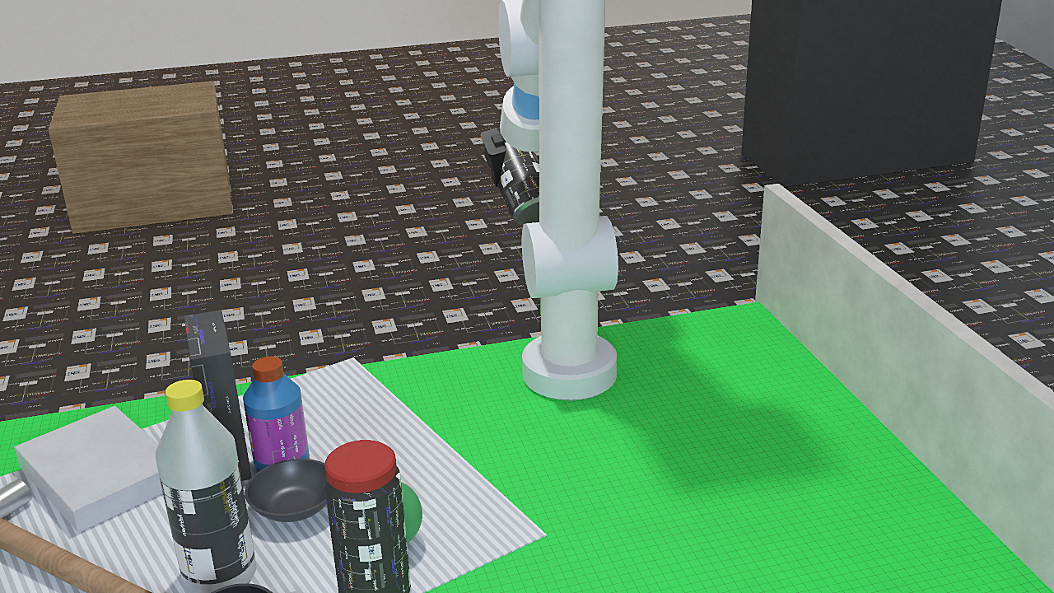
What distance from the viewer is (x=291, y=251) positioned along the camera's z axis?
3.327 metres

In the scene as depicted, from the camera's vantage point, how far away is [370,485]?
0.913m

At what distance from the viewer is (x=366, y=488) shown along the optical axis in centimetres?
91.3

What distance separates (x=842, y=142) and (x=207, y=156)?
206.5 centimetres

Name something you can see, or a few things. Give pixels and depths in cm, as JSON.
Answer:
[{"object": "box", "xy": [93, 467], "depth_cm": 114.0}]

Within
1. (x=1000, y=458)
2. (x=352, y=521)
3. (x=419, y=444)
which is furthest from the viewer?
(x=419, y=444)

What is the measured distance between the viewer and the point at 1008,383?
1007 millimetres

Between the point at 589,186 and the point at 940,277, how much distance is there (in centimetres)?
217.8

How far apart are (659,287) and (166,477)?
7.287 ft

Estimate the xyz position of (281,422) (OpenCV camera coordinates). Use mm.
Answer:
(-253, 129, 1136)

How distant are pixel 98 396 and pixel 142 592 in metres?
1.783

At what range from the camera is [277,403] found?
1.129m

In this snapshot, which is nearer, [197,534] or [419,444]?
[197,534]

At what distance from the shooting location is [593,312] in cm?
127.0

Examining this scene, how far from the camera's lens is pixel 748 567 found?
3.364 feet

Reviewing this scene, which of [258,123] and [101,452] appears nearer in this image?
[101,452]

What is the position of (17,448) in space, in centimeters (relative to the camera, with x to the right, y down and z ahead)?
(-54.1, 16.1, 117.4)

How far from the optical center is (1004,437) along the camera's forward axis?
1.024 meters
